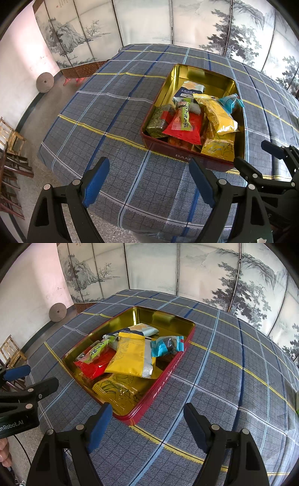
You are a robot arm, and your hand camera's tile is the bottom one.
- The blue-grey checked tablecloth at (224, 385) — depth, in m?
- 0.18 metres
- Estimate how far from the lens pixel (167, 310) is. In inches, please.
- 14 inches
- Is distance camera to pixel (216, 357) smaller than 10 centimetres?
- No
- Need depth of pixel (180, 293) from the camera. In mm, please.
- 825 millimetres
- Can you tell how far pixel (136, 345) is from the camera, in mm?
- 173 millimetres
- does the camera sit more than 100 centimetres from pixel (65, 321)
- Yes
